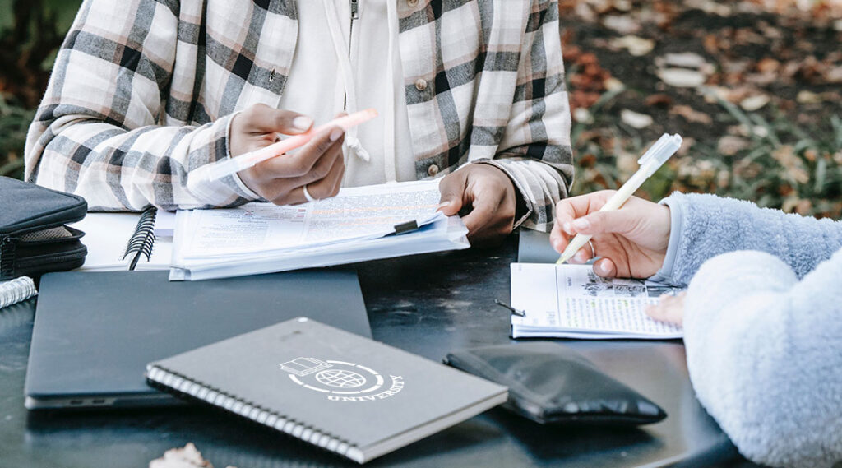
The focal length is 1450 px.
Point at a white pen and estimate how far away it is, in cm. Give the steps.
Position in the image: (275, 149)
Edge pixels: (188, 181), (376, 110)
Span in pixels = sqrt((376 - 188)^2 + (181 - 110)^2) = 201 px
Real span: about 19.1 cm
Depth = focal length * real span / span in pixels = 1450 * 19.1 / 201 = 137.8 cm
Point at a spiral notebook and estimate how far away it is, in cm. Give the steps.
Position in the image: (124, 242)
Edge pixels: (70, 224), (172, 247)
Span in pixels = sqrt((172 - 70)^2 + (247 - 224)^2) = 105 px
Real span: about 10.2 cm
Depth = focal length * real span / span in pixels = 1450 * 10.2 / 105 = 140.9 cm
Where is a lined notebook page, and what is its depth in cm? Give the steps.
Position in the image: (584, 303)
Edge pixels: (511, 294), (679, 327)
Span in pixels = sqrt((679 - 511)^2 + (327 - 294)^2) = 171 px
Real span: about 15.5 cm
Depth = focal length * real span / span in pixels = 1450 * 15.5 / 171 = 131.4 cm
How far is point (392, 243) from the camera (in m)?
1.328
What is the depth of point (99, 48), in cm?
157.7
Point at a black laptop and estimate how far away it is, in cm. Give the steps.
Position in the image: (161, 326)
Edge pixels: (30, 354), (358, 285)
Span in pixels = sqrt((358 - 30)^2 + (354 - 285)^2) = 335 px
Real span: about 27.7 cm
Depth = focal length * real span / span in pixels = 1450 * 27.7 / 335 = 119.9 cm
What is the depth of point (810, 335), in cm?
108.5
